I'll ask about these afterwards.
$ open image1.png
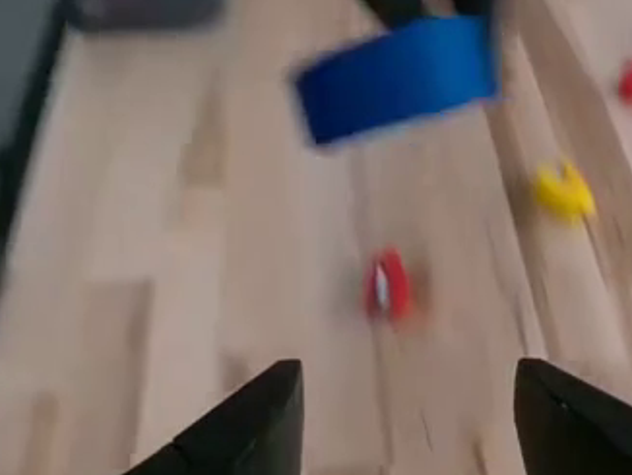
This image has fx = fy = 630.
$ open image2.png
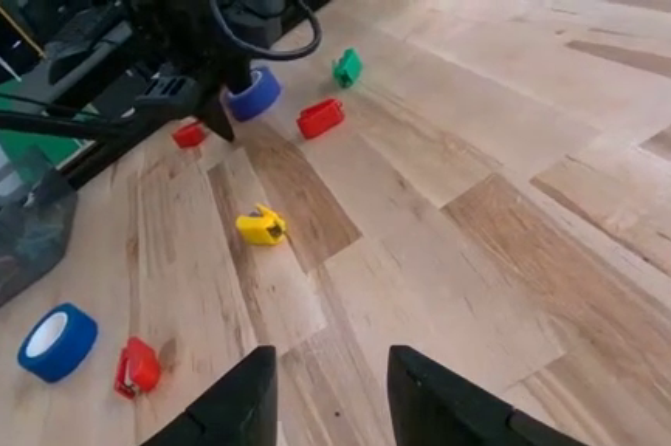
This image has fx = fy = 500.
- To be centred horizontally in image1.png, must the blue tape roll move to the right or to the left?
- Left.
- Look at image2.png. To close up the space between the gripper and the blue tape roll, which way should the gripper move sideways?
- Left.
